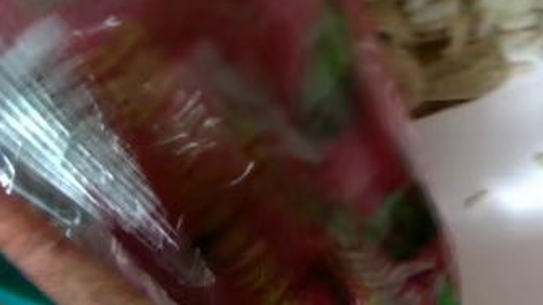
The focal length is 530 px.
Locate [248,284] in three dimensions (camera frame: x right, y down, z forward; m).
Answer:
(-0.003, 0.020, 0.081)

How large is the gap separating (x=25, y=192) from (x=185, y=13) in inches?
2.01

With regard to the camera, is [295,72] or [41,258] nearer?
[295,72]

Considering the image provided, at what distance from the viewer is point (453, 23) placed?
0.076 meters

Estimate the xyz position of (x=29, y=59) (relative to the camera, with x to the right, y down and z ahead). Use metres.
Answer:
(-0.031, -0.012, 0.074)

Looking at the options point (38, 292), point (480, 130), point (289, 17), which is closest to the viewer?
point (289, 17)

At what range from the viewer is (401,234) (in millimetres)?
77

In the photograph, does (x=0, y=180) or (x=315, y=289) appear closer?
(x=315, y=289)

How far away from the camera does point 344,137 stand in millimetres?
73

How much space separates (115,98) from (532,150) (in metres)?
0.075

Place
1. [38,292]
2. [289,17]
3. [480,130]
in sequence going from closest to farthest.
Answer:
1. [289,17]
2. [480,130]
3. [38,292]

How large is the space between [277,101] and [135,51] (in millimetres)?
19

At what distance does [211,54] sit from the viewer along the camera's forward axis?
6.9 cm

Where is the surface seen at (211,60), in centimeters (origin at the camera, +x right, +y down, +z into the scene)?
(-0.7, -1.2, 6.9)

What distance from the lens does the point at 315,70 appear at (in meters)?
0.070

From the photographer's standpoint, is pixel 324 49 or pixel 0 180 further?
pixel 0 180

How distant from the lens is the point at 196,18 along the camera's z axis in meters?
0.067

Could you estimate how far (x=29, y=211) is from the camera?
108 mm

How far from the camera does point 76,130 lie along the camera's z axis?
0.078 m

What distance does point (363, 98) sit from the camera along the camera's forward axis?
72mm

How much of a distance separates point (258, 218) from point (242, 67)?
2.2 centimetres
